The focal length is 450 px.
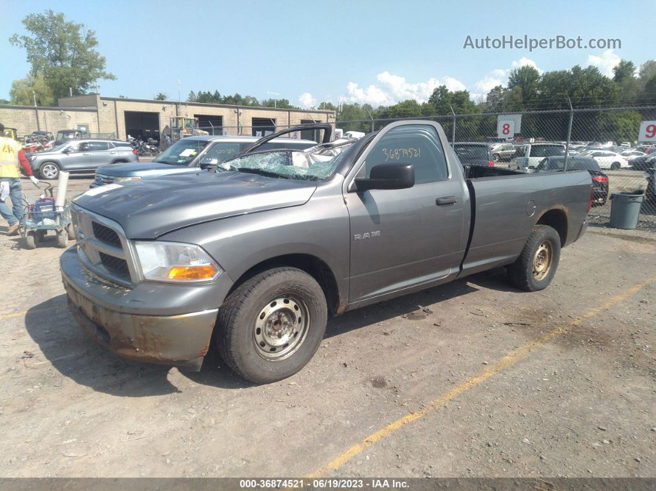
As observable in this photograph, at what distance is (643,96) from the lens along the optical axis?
189 ft

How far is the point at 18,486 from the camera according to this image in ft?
7.55

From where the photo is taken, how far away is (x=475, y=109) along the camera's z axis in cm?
5253

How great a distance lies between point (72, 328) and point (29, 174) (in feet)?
17.8

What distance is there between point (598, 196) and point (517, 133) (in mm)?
2911

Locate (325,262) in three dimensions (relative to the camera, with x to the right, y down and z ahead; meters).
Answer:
(-0.02, 0.13, 3.40)

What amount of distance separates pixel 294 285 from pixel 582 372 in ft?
7.94

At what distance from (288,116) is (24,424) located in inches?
1773

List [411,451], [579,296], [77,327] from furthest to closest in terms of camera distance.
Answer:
1. [579,296]
2. [77,327]
3. [411,451]

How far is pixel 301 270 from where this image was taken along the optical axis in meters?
3.35

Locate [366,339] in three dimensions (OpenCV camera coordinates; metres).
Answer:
(0.35, 0.86, 4.11)

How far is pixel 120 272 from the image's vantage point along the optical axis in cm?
300

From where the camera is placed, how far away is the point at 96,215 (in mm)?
3172

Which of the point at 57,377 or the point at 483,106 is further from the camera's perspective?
the point at 483,106

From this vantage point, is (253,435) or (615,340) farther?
(615,340)

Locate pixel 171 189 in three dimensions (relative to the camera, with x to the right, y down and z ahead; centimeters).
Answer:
(-115, -41, 334)

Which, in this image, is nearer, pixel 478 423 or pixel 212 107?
pixel 478 423

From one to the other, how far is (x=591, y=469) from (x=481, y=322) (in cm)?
209

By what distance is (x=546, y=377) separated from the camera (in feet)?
11.6

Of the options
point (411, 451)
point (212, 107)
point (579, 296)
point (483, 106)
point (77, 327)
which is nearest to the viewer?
point (411, 451)

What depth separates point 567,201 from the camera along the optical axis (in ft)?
17.7

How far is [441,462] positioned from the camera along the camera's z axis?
101 inches

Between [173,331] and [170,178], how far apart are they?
1.64 metres
